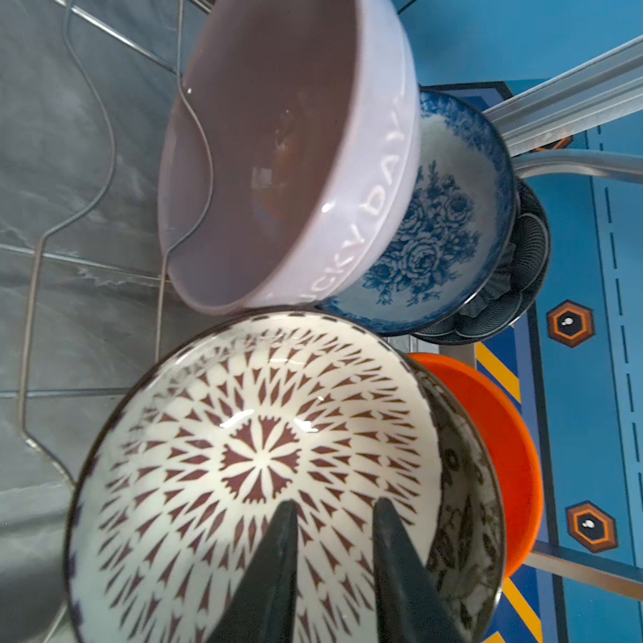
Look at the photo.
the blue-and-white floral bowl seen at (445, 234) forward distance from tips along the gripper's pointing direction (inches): 6
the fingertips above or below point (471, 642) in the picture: above
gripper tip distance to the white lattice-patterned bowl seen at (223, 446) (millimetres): 66
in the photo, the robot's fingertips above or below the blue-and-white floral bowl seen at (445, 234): below
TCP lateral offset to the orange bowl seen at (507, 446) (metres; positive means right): +0.08
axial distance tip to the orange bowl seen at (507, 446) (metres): 0.07
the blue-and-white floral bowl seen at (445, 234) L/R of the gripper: right
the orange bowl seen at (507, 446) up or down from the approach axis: down
